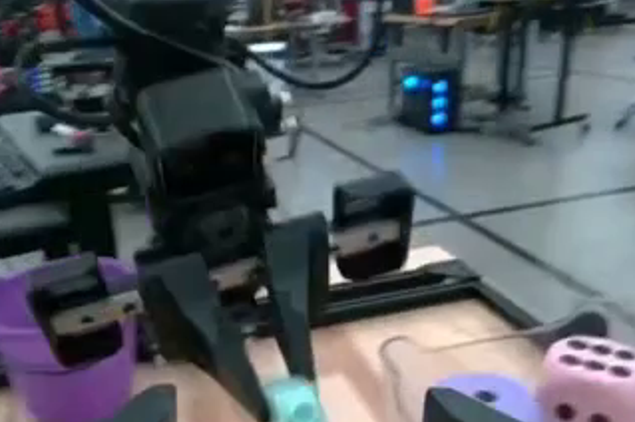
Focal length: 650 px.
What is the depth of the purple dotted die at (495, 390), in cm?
49.8
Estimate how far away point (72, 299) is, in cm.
29.6
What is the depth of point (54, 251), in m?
1.080
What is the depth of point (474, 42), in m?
5.517
